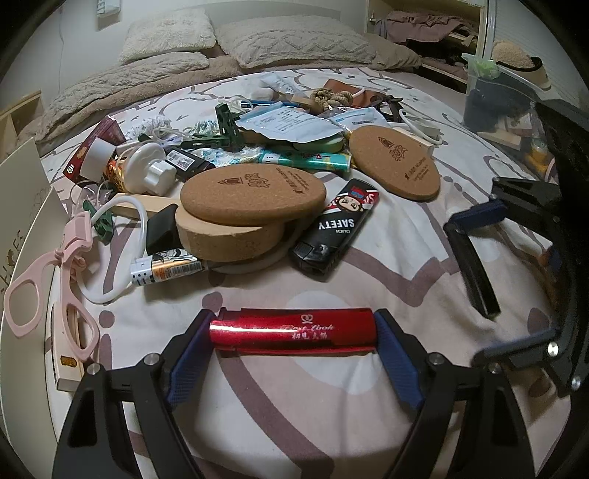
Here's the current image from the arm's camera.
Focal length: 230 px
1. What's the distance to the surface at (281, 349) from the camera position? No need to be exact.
97 millimeters
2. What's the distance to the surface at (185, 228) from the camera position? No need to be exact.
107 millimeters
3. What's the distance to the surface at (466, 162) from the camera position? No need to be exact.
229 millimeters
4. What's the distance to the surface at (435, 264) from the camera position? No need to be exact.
116 millimeters
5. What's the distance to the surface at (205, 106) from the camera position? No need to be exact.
326 millimeters
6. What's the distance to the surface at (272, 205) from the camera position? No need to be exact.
115 millimeters
